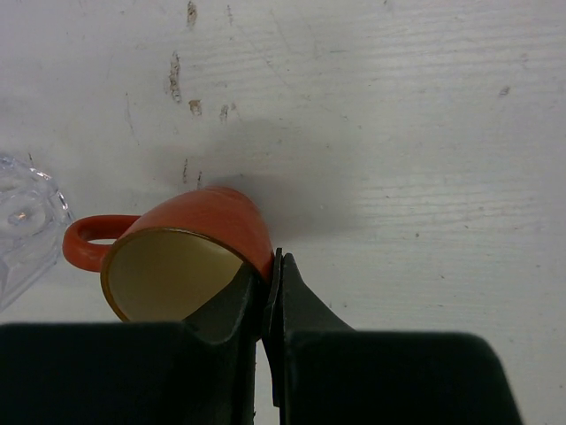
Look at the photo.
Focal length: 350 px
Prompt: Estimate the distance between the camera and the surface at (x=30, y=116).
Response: roughly 171 millimeters

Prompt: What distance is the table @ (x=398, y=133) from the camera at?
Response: roughly 153 millimeters

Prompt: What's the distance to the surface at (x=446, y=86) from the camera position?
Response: roughly 143 millimeters

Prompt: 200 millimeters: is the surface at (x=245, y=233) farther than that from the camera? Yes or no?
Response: no

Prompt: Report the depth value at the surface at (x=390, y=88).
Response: roughly 146 millimeters

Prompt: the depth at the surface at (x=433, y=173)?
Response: roughly 158 millimeters

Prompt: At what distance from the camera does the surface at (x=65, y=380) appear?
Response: roughly 34 millimeters

